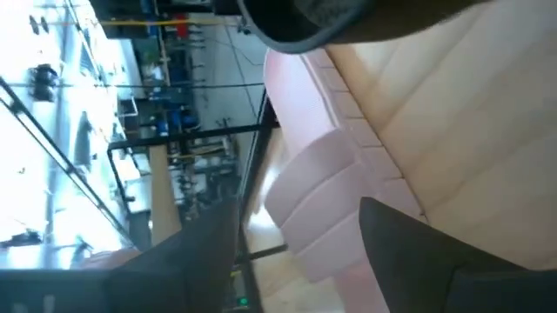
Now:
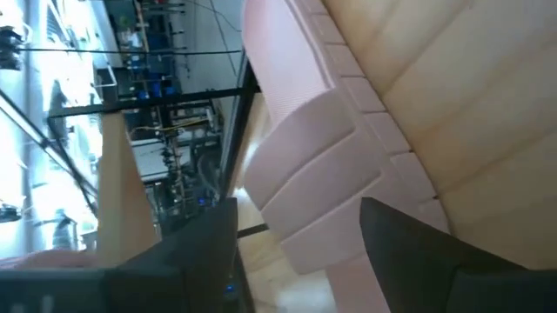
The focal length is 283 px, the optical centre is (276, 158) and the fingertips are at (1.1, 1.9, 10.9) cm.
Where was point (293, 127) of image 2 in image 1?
[307, 158]
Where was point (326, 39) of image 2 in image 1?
[333, 88]
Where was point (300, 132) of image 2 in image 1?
[312, 162]
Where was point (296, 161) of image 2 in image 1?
[308, 185]
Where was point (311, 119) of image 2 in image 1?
[321, 152]
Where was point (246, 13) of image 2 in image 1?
[268, 66]
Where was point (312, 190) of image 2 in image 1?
[320, 208]
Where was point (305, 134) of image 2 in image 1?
[316, 164]
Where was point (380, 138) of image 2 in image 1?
[376, 167]
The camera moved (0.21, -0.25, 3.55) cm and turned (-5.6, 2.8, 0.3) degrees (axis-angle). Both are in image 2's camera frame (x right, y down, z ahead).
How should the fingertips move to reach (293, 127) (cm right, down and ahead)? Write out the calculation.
Same point in image 1: (307, 158)
Lens distortion: small
Without the rotation = (307, 158) rotated by (5.6, -2.8, -0.3) degrees = (293, 130)
Shift in y = 130 - 127 = 3 px, too small to triangulate
Depth ≈ 13.4 cm
Right of the camera = (x - centre x) · depth / focal length = (293 - 276) · 13.4 / 283 = 0.8 cm
Down from the camera = (y - centre y) · depth / focal length = (127 - 158) · 13.4 / 283 = -1.5 cm
Offset = (right, down, depth) - fingertips = (0.8, -1.5, 13.4) - (1.1, 1.9, 10.9) = (-0.3, -3.4, 2.5) cm
Is that point where the fingertips would close? no
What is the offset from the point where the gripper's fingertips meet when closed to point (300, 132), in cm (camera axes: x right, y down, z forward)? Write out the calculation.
Same point in image 1: (312, 162)
Lens distortion: small
Without the rotation = (312, 162) rotated by (5.6, -2.8, -0.3) degrees = (298, 134)
Shift in x = 298 - 300 = -2 px, too small to triangulate
Depth ≈ 13.3 cm
Right of the camera = (x - centre x) · depth / focal length = (300 - 276) · 13.3 / 283 = 1.1 cm
Down from the camera = (y - centre y) · depth / focal length = (132 - 158) · 13.3 / 283 = -1.2 cm
Offset = (right, down, depth) - fingertips = (1.1, -1.2, 13.3) - (1.1, 1.9, 10.9) = (0.0, -3.1, 2.4) cm
Is that point where the fingertips would close? no
